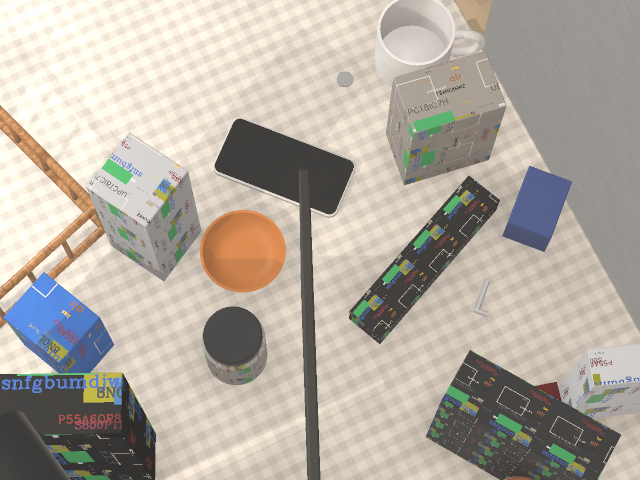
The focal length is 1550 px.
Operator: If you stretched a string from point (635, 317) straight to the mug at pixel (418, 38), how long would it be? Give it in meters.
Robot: 0.99
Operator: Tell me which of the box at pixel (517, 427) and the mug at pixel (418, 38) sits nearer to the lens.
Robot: box
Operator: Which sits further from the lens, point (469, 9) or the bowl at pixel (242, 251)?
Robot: point (469, 9)
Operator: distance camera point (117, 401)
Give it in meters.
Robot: 1.34
